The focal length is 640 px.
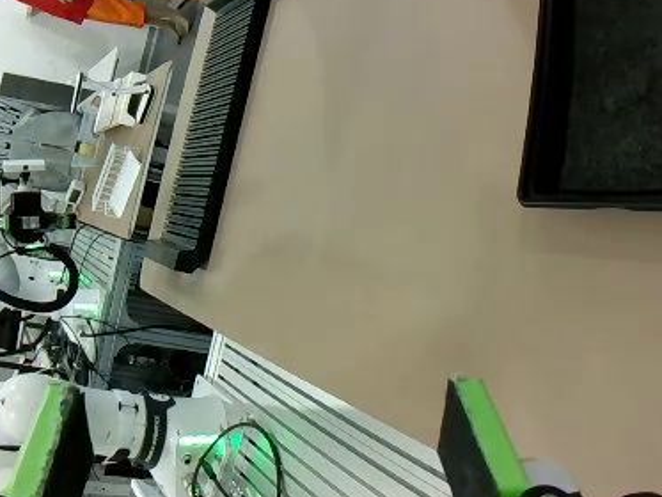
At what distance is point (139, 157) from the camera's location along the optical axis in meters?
2.009

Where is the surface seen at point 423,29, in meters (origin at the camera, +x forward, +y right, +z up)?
(0.577, 0.091, 0.206)

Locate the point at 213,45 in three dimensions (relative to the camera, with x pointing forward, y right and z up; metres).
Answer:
(1.030, -0.194, 0.345)

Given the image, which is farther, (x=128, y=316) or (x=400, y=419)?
(x=128, y=316)

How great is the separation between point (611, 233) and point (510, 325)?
9.7cm

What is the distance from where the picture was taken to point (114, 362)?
6.758 ft

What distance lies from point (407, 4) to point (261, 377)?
637 millimetres

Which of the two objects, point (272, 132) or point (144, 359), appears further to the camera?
point (144, 359)

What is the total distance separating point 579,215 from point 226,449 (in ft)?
2.616

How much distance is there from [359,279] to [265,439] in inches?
18.71

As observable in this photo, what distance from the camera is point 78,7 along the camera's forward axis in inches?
167.15

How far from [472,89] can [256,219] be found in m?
0.376

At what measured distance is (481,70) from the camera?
500 millimetres

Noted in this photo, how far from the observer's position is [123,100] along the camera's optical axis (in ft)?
7.461

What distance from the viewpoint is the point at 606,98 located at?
1.253 feet

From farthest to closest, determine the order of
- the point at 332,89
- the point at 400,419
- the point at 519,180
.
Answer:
the point at 332,89 → the point at 400,419 → the point at 519,180

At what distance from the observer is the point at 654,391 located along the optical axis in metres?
0.325

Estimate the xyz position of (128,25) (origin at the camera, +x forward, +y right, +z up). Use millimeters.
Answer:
(4683, -1588, 1781)

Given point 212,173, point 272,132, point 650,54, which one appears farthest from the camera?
point 212,173

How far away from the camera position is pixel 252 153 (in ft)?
2.788

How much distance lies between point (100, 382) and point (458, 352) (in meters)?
1.809

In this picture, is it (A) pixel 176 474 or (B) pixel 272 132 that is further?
(A) pixel 176 474

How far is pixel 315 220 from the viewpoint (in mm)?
679
